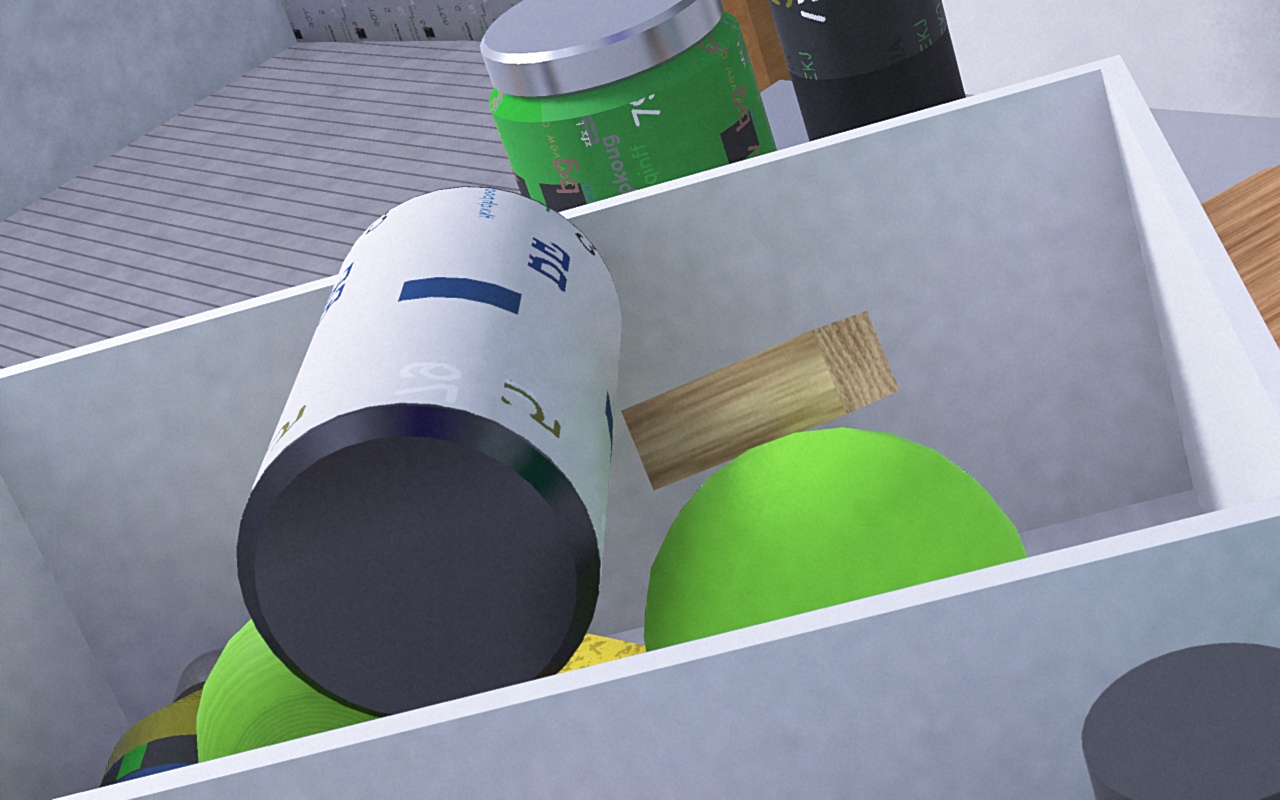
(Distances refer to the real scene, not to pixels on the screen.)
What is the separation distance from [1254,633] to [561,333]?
0.502 ft

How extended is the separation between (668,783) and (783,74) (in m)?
1.656

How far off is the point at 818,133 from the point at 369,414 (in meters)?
0.445

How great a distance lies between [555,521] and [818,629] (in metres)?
0.063

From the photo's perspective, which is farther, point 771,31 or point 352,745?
point 771,31

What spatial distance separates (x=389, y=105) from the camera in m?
4.140

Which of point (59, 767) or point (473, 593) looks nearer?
point (473, 593)

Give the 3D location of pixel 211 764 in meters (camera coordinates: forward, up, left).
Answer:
(0.361, -0.060, 0.071)

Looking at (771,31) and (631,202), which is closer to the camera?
(631,202)

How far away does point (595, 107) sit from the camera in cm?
65.1

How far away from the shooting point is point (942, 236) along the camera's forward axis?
0.522 metres

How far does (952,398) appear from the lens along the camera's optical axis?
0.543 meters

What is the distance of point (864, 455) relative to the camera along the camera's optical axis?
415mm

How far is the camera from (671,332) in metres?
0.535

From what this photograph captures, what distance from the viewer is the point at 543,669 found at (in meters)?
0.399

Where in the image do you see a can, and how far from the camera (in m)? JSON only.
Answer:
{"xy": [441, 460], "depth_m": 0.381}

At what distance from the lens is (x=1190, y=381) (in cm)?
48.7

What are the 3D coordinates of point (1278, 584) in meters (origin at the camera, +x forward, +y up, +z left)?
(0.337, -0.028, -0.099)
